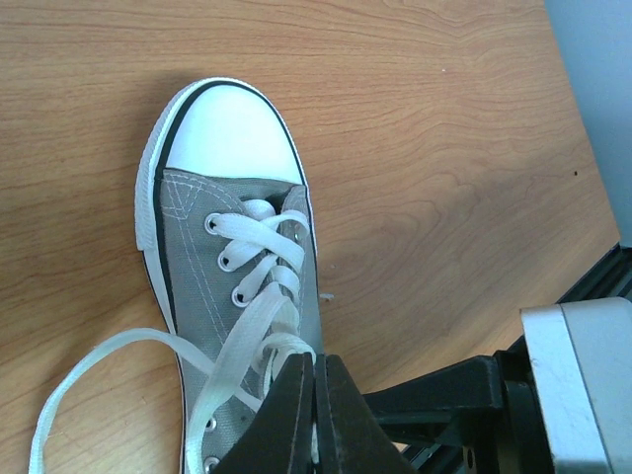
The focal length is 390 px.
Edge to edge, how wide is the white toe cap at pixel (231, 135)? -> 55 millimeters
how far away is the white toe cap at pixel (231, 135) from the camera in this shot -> 175 millimeters
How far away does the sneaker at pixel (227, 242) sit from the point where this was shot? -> 161 millimeters
